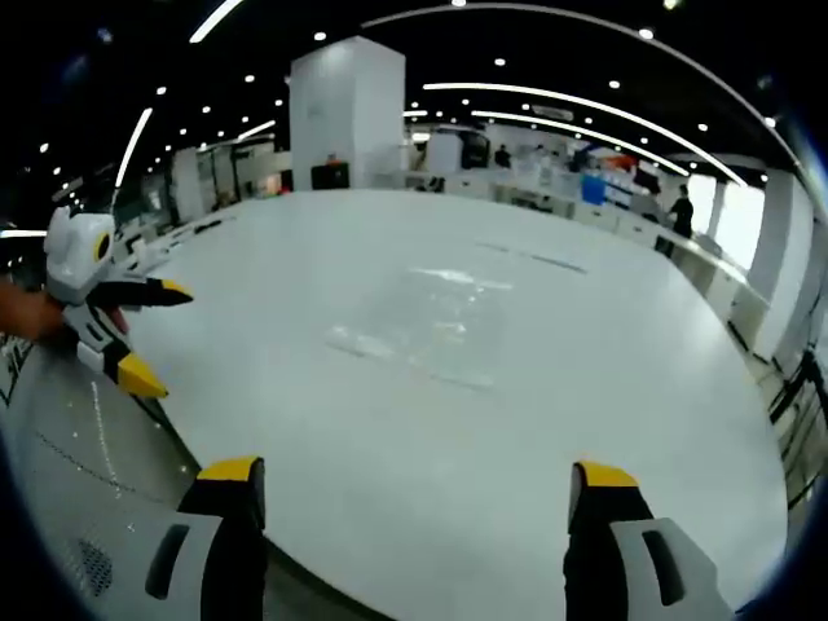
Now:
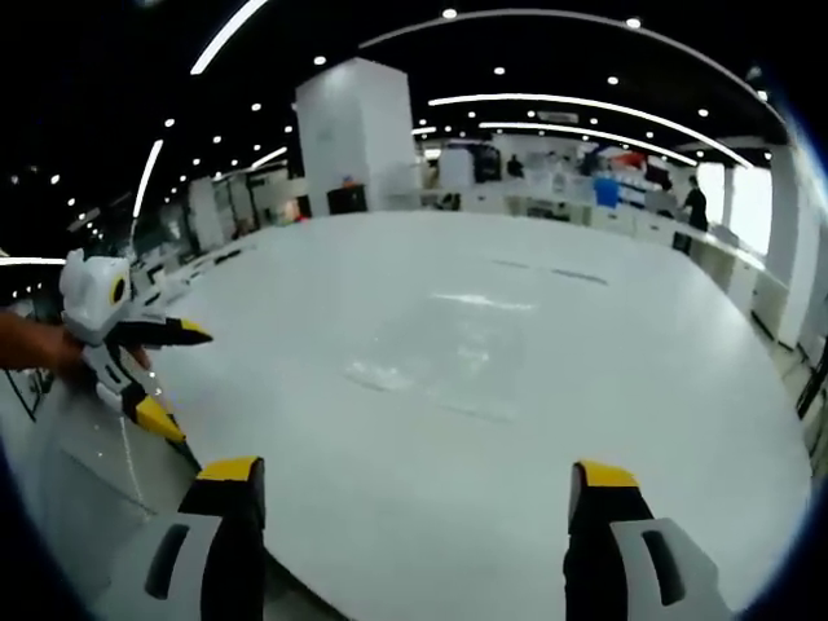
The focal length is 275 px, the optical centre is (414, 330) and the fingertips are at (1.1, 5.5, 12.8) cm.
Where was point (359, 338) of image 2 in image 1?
[339, 307]
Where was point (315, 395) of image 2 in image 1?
[295, 359]
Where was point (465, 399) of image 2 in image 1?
[447, 370]
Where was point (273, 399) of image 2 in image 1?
[253, 363]
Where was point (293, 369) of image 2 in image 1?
[273, 334]
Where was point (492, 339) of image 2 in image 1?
[473, 315]
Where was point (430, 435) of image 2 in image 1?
[411, 402]
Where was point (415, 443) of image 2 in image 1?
[397, 409]
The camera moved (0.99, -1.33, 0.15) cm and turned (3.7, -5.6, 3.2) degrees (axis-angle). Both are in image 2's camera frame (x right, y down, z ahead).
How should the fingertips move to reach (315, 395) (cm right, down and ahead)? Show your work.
In image 1: (295, 359)
Lens distortion: too large to triangulate
Depth by eye ≈ 25.8 cm
Right of the camera ≈ -10.0 cm
Down from the camera ≈ 6.5 cm
From the fingertips = (right, down, depth) - fingertips = (-10.0, 6.5, 25.8) - (1.1, 5.5, 12.8) = (-11.1, 1.0, 13.0) cm
Between the fingers? no
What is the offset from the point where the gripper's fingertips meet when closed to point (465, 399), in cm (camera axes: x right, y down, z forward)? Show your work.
In image 1: (447, 370)
Lens distortion: too large to triangulate
Depth by eye ≈ 24.0 cm
Right of the camera ≈ 4.6 cm
Down from the camera ≈ 6.2 cm
From the fingertips = (right, down, depth) - fingertips = (4.6, 6.2, 24.0) - (1.1, 5.5, 12.8) = (3.5, 0.7, 11.2) cm
Between the fingers? no
